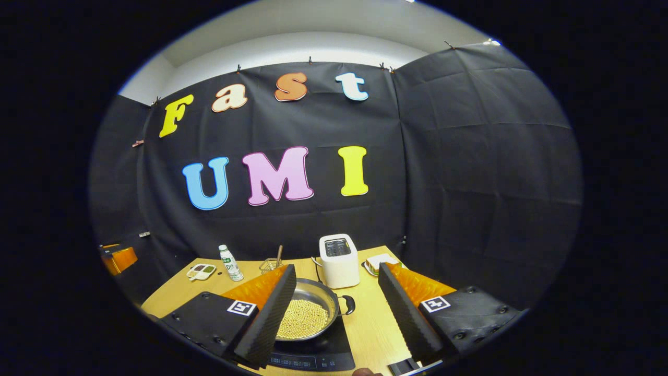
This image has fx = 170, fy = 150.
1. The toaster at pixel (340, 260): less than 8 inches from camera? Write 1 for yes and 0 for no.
0
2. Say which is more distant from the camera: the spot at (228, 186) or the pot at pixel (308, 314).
The spot at (228, 186)
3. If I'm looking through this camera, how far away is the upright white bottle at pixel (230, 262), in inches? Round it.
22 inches
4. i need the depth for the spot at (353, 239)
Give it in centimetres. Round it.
99 centimetres
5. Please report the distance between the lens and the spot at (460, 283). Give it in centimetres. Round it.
62 centimetres
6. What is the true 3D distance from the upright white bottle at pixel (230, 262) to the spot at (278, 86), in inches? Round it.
46 inches
